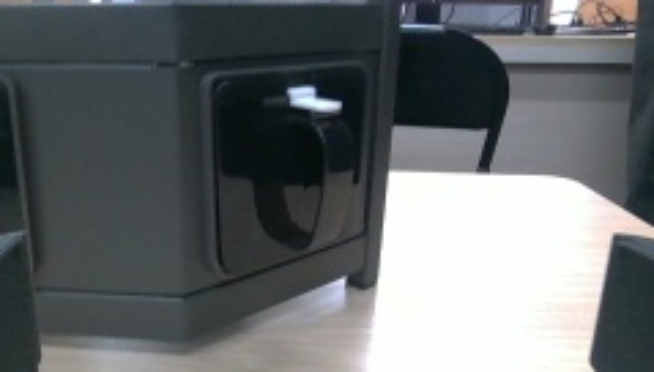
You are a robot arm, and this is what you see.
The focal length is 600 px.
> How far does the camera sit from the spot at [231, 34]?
Around 17.7 cm.
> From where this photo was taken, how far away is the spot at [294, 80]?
Around 19.4 cm.
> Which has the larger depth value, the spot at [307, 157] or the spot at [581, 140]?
The spot at [581, 140].
